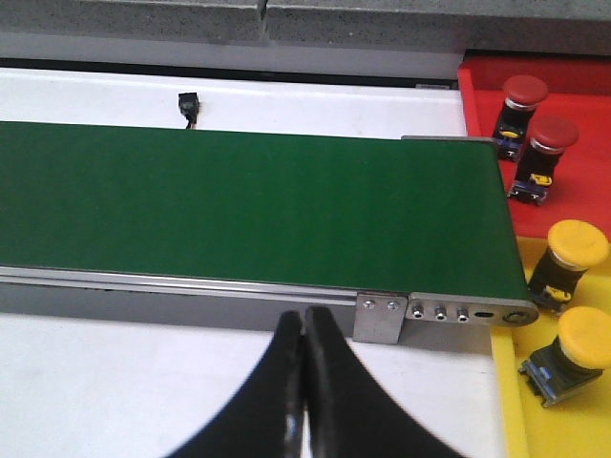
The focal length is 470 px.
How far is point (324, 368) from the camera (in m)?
0.085
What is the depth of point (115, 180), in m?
0.373
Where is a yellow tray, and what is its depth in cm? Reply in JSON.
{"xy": [571, 428], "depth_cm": 31.0}
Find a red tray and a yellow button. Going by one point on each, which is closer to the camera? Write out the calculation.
Red tray: at (578, 81), depth ~ 51.7 cm
Yellow button: at (584, 326), depth ~ 27.5 cm
Comparison: 27.5 < 51.7
Closer to the camera: yellow button
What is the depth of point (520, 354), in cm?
34.5
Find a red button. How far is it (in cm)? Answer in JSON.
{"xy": [525, 90], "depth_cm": 41.7}
